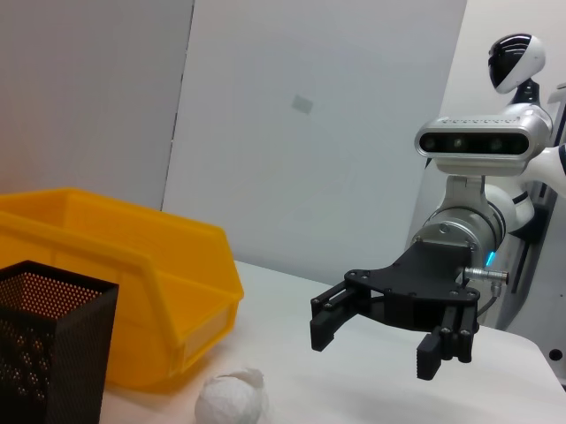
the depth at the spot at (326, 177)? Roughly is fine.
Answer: 83 cm
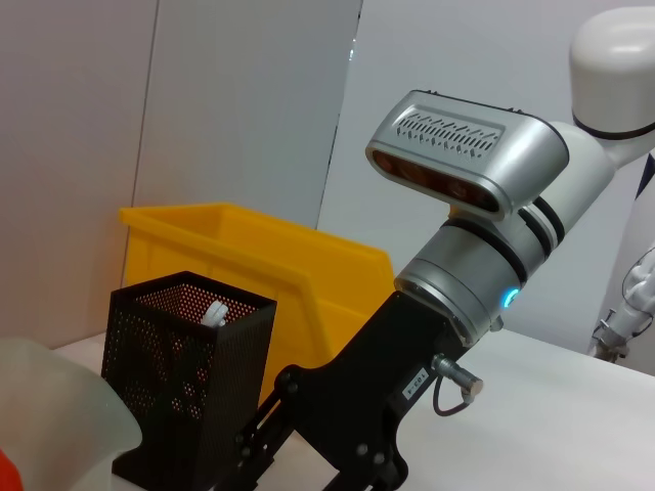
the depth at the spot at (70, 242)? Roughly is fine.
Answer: 49 cm
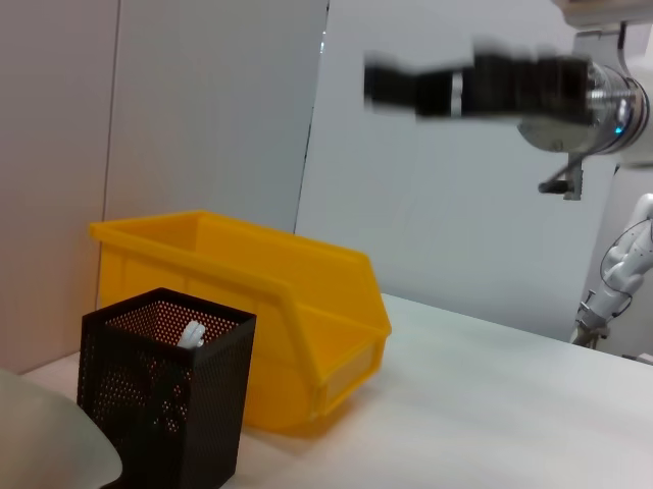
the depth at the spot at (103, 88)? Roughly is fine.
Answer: 50 cm
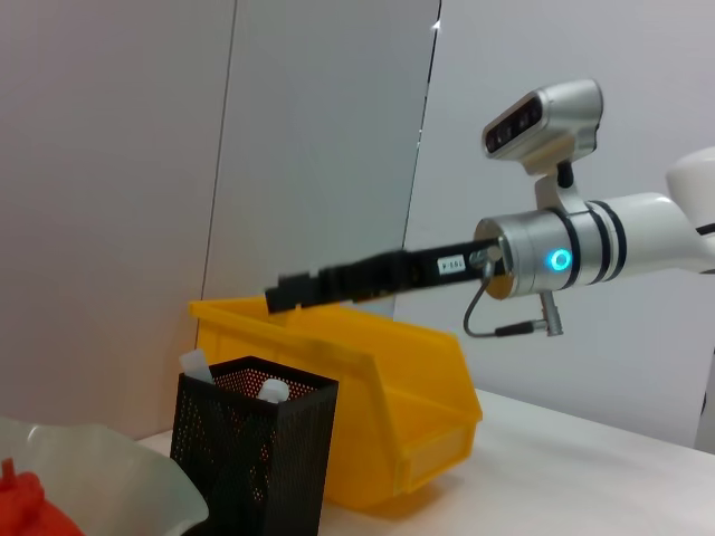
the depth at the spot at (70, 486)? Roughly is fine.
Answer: 41 cm
